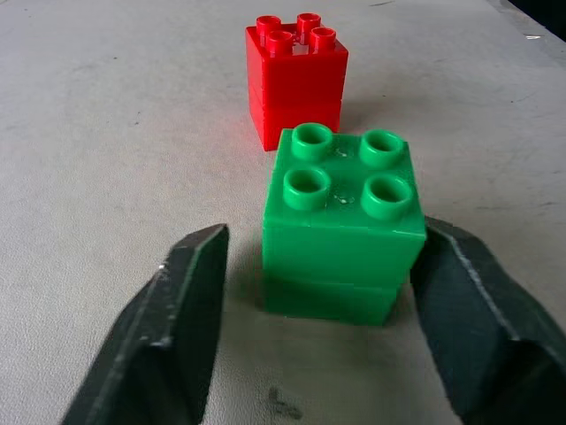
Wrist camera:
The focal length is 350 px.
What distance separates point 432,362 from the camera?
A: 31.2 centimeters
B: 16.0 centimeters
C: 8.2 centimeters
C
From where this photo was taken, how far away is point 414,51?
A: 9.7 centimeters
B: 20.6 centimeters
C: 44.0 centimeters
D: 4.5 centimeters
B
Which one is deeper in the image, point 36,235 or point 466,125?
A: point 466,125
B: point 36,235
A
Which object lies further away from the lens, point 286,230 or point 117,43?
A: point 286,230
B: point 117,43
B
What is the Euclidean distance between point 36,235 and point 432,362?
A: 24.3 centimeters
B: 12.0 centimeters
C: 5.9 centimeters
B
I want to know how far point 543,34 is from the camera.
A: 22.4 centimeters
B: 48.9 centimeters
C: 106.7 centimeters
A
